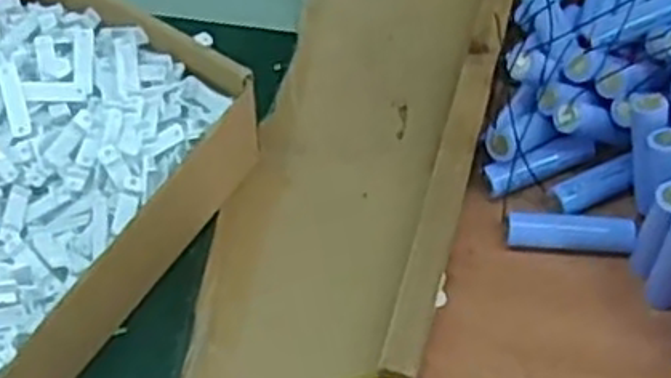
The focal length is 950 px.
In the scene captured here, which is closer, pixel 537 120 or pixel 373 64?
pixel 537 120

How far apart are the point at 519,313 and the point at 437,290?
44 millimetres

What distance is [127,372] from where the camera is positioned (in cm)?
46.6

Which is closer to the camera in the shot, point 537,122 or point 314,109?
point 537,122

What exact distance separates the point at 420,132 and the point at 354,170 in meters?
0.046

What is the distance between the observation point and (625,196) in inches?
20.22

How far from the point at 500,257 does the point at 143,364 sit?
0.622 feet

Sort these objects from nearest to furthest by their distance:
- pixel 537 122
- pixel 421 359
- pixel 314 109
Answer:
pixel 421 359 → pixel 537 122 → pixel 314 109

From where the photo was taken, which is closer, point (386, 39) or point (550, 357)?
point (550, 357)

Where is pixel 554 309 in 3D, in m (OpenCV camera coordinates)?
(0.112, 0.062, 0.486)

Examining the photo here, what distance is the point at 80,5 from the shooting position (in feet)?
1.724

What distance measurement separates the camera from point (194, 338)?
0.472 meters

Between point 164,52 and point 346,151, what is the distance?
0.114 m

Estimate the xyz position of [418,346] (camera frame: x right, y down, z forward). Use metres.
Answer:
(0.040, 0.076, 0.455)

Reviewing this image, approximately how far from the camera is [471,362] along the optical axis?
1.518ft

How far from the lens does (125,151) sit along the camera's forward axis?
18.31 inches

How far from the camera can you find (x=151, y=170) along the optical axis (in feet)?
1.520

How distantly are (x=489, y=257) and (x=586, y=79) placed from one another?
10.9cm

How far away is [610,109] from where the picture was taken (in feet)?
1.648

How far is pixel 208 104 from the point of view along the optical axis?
494mm

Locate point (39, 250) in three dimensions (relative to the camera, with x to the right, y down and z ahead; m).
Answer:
(-0.139, 0.029, 0.452)

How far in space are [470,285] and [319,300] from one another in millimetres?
78

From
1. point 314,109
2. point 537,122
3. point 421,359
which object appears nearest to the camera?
point 421,359
